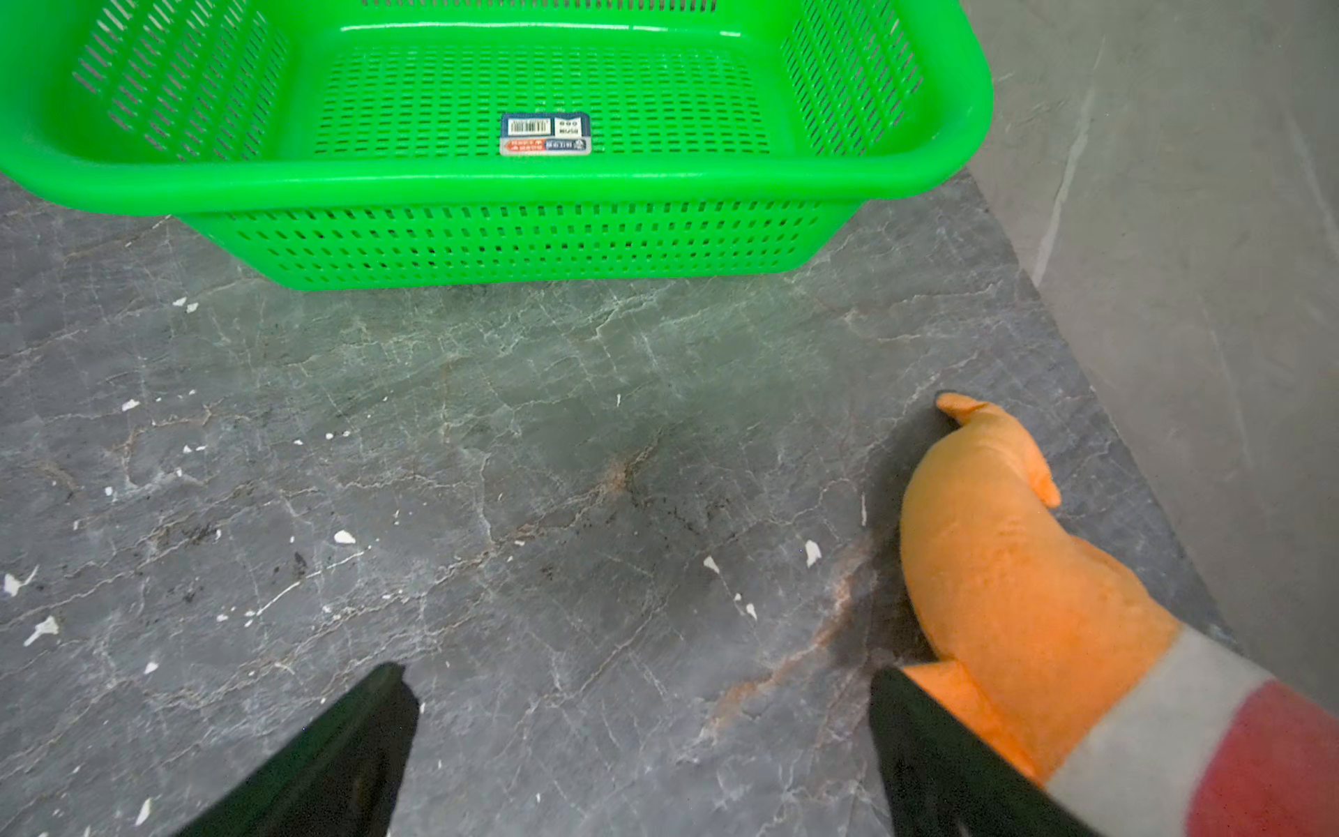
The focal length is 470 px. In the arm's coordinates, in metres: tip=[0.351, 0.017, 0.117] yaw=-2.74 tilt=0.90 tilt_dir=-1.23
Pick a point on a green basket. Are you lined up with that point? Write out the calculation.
Green basket: pixel (304, 126)
Where the gripper would land if it went straight down: (629, 668)
Offset right in the image ≈ -0.195 m
Offset up in the image ≈ 0.263 m
Image right, in the arm's axes = (cos(yaw), sin(yaw)) = (cos(-2.74), sin(-2.74)) = (-0.920, -0.391)
Image up, in the arm's axes = (-sin(yaw), cos(yaw)) = (0.391, -0.920)
Move = offset right * image right + offset up * image up = -0.195 * (-0.920, -0.391) + 0.263 * (0.391, -0.920) = (0.282, -0.166) m
Goal = tip + move = (0.351, 0.017) + (0.282, -0.166) = (0.633, -0.149) m
Distance to move = sqrt(0.282^2 + (-0.166)^2) = 0.327 m
Lined up (within 0.02 m)? 0.327 >= 0.02, so no
